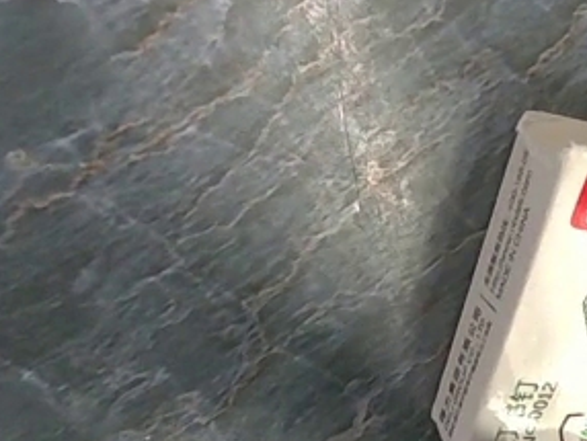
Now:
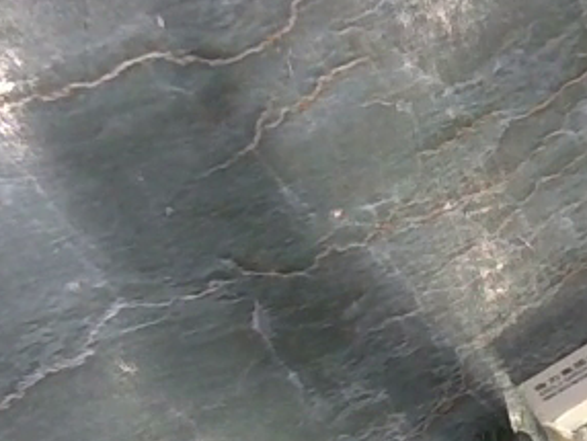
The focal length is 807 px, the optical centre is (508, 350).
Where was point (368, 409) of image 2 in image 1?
[147, 395]
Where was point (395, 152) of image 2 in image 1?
[75, 62]
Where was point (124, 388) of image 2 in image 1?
out of view
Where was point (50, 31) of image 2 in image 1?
out of view
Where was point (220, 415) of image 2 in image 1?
out of view
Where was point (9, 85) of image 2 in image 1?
out of view
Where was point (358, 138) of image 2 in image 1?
[12, 49]
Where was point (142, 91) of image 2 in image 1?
out of view
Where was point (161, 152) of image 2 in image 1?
out of view
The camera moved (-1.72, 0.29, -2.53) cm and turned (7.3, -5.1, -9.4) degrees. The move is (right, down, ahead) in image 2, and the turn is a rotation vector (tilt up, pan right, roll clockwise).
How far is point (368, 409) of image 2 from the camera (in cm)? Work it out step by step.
In image 1: (147, 395)
Lens distortion: small
Without the rotation = (147, 395) rotated by (-7.3, 5.1, 9.4) degrees = (216, 443)
Disparity in x = 216 - 368 = -152 px
Pixels from centre = 216 - 508 = -292 px
Depth = (focal length × move right - pixels from centre × move ahead) / disparity = (807 × (-1.72) - (-292) × (-2.53)) / (-152) = (-1388.04 - 738.76) / (-152) = -2126.8 / (-152) = 14.0 cm
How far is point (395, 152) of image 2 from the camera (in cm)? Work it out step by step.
In image 1: (75, 62)
Lens distortion: too large to triangulate
Depth ≈ 11.8 cm
